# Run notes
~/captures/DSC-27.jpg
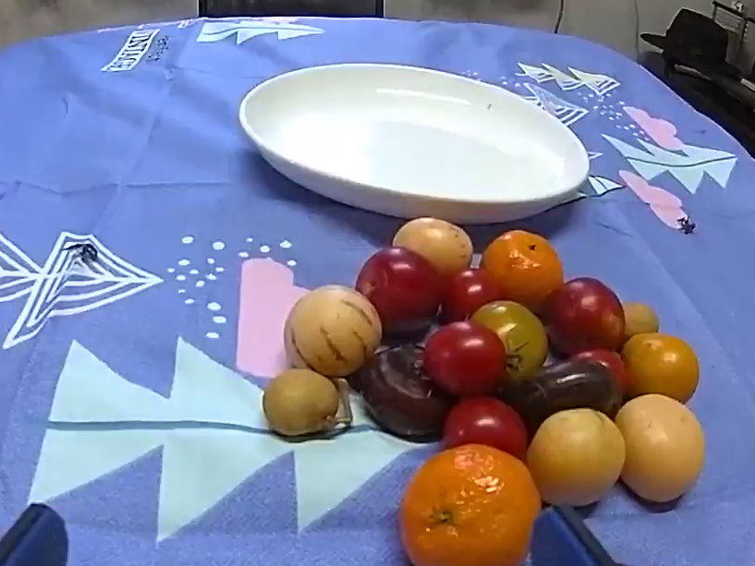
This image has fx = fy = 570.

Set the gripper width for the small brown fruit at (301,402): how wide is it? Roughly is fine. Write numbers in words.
one inch
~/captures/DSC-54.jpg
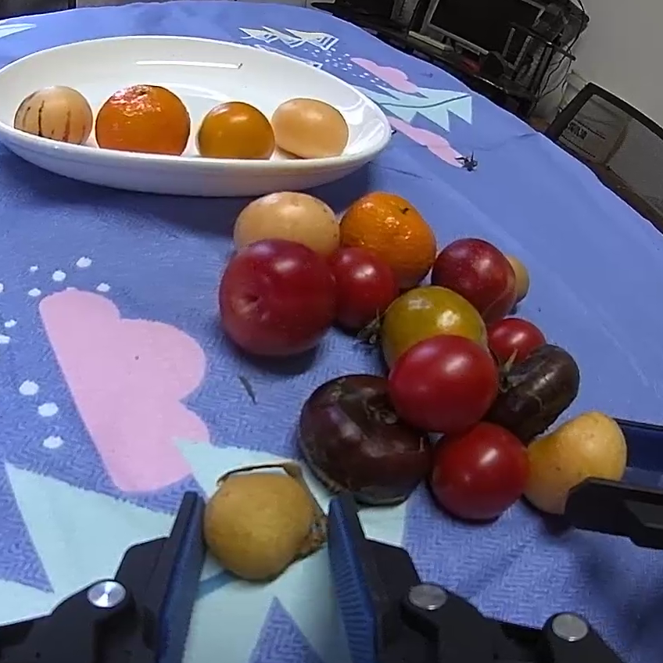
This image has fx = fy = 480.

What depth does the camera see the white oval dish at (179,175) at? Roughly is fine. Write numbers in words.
seven inches
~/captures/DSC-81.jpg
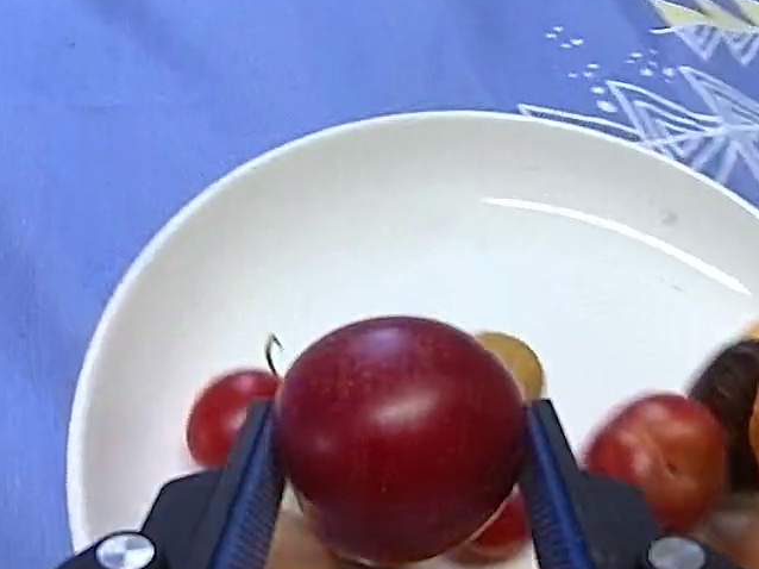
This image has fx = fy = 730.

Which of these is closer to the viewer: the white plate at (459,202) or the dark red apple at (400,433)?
the dark red apple
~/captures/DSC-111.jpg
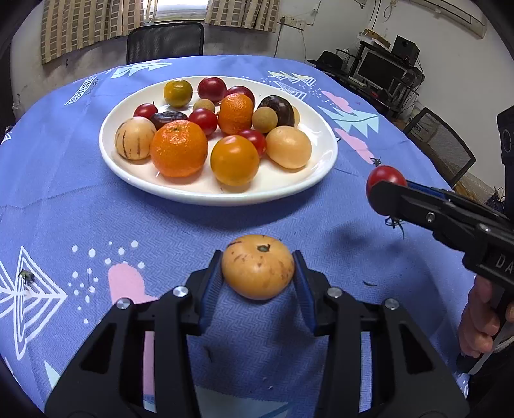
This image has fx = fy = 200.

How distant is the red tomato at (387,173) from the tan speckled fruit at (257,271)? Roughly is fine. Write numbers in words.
four inches
